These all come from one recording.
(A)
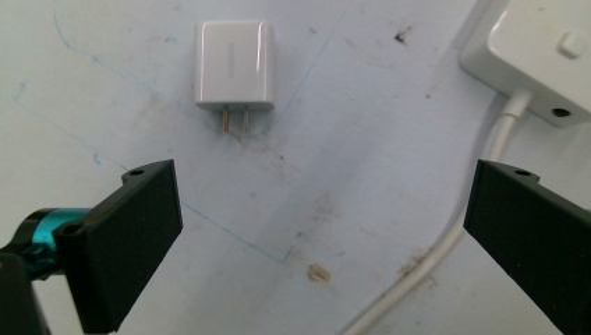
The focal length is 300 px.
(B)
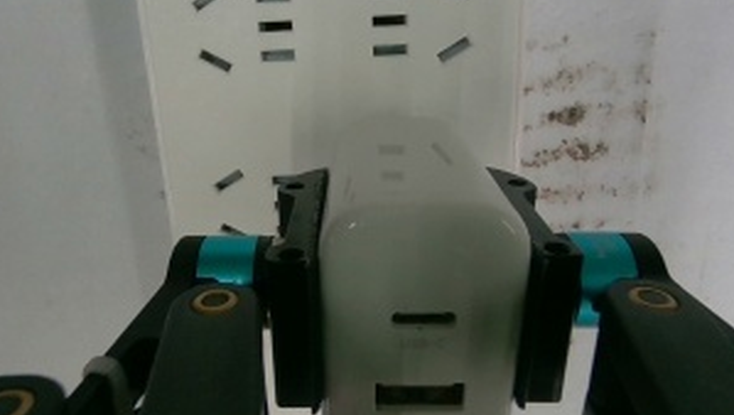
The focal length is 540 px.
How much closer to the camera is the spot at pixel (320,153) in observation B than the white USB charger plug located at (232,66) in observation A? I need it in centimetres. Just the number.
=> 4.9
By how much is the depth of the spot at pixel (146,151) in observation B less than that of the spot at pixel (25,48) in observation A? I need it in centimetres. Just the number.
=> 5.1
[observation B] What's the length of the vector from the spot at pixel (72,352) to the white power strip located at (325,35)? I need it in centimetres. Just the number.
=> 13.6
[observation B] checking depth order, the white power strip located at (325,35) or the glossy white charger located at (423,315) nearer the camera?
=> glossy white charger
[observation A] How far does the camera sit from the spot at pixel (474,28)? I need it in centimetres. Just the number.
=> 19.8
